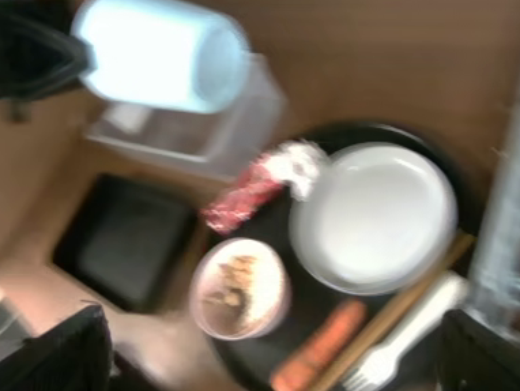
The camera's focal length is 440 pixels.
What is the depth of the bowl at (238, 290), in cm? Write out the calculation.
Real size ≈ 11.8 cm
Opposite edges: (239, 239), (239, 338)
Apparent size = 338 - 239 = 99 px
Depth = focal length × real size / apparent size = 440 × 11.8 / 99 = 52.4 cm
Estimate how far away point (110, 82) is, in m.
0.270
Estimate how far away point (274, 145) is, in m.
0.676
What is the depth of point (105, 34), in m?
0.259
